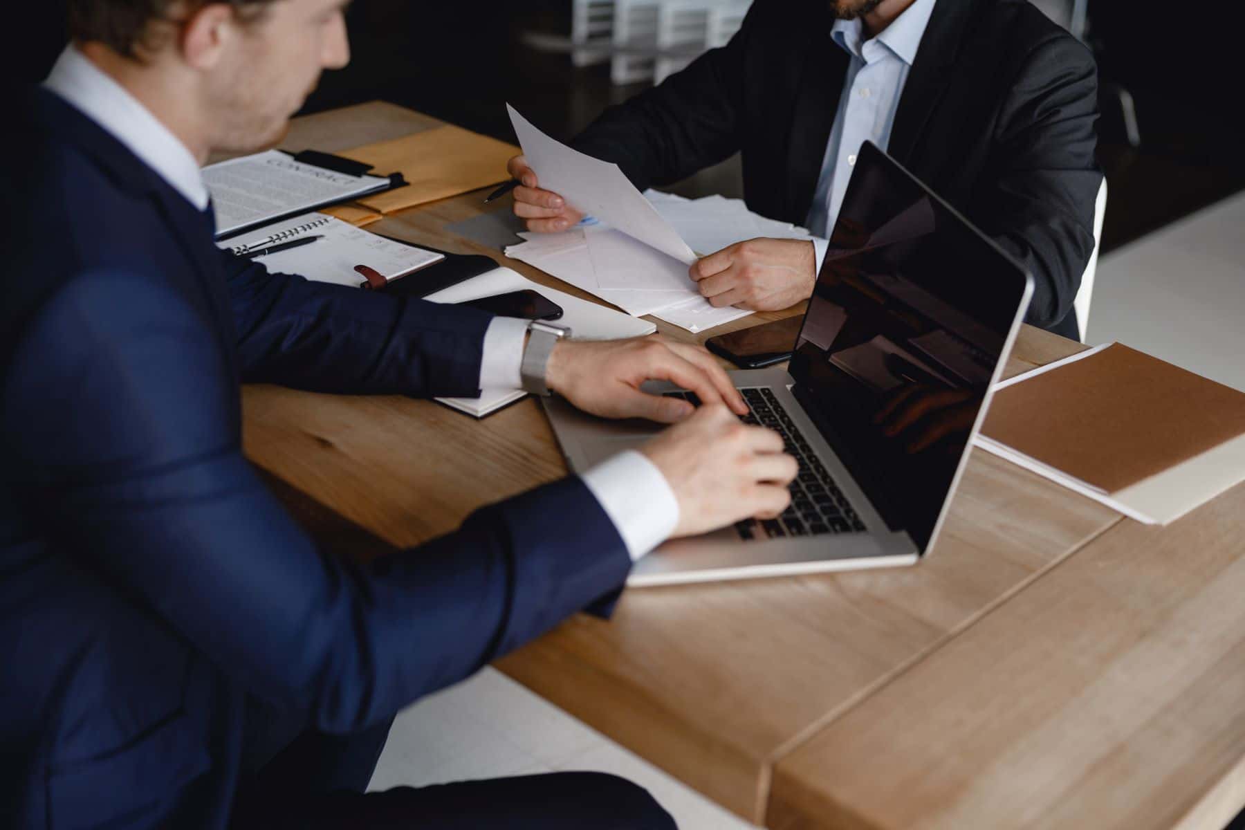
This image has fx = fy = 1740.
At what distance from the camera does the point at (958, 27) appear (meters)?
2.01
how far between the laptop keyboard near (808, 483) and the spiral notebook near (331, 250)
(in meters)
0.65
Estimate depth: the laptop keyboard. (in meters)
1.46
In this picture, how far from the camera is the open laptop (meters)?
1.50
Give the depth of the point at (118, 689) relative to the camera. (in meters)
1.31
